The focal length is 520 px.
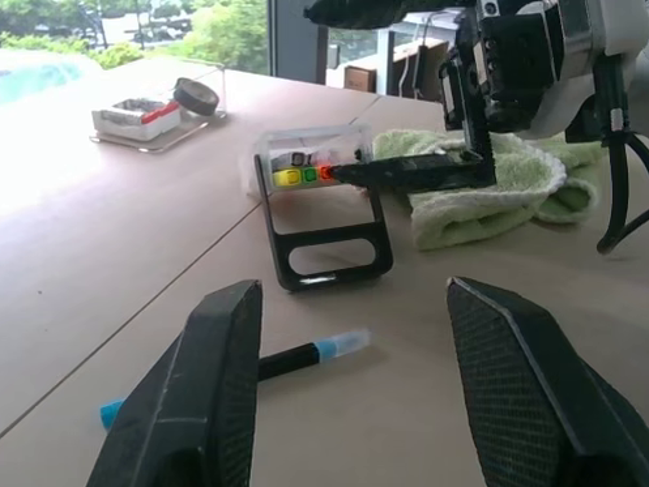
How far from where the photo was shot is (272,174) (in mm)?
313

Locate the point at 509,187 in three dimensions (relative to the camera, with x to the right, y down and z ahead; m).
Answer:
(0.138, -0.041, 0.391)

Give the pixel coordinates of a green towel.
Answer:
(494,192)

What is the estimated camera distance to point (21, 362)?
0.845 feet

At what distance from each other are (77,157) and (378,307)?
32.5 cm

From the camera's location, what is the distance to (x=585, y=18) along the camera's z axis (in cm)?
19.7

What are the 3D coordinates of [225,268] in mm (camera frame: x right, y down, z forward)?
(-65, 17, 337)

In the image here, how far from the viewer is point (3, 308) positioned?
29.2 centimetres

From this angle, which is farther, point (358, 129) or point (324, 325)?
point (358, 129)

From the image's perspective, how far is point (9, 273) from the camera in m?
0.320

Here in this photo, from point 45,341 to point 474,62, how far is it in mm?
259

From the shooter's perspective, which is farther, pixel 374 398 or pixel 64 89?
pixel 64 89

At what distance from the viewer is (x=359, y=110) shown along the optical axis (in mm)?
613

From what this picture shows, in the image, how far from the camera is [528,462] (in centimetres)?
6.7

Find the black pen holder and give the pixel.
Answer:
(276, 217)

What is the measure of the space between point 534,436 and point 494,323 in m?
0.019

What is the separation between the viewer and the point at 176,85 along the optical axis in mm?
542

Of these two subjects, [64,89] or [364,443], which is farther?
[64,89]

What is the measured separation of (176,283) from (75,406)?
0.334 feet
